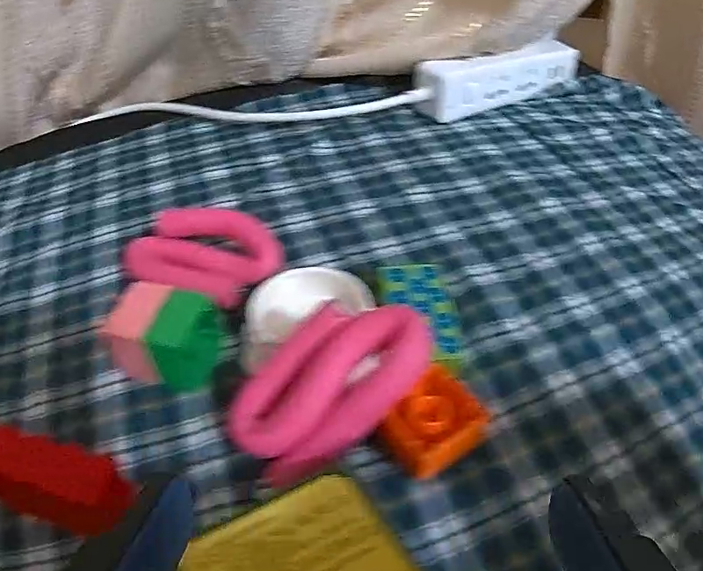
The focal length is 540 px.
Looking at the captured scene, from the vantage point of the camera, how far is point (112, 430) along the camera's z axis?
207mm

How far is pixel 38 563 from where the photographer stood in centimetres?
16.1

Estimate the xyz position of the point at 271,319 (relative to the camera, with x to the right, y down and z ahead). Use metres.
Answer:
(-0.034, 0.014, 0.227)

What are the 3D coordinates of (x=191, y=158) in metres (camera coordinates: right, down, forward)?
(-0.115, -0.093, 0.372)

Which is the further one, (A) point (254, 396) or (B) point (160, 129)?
(B) point (160, 129)

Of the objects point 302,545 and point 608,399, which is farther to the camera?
point 608,399

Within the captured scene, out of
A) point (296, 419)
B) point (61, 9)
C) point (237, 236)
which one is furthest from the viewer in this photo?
point (61, 9)

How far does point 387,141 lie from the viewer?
385 mm

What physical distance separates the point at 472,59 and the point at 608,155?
0.132m

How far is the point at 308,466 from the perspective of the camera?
18.0cm

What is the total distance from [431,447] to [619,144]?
33.9 cm

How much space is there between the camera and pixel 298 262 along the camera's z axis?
0.286 m

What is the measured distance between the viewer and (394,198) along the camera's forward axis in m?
0.329

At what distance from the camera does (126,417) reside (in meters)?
0.213

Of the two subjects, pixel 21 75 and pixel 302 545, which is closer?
pixel 302 545

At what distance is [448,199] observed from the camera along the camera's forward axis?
12.99 inches

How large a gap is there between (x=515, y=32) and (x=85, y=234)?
343 millimetres

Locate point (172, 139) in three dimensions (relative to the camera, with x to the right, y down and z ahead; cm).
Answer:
(-13.9, -11.6, 39.7)

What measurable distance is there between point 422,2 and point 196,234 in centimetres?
30.2

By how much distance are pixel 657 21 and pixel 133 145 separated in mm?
572

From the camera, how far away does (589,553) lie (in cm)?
8.4

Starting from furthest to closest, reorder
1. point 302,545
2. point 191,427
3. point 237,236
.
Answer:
point 237,236 > point 191,427 > point 302,545
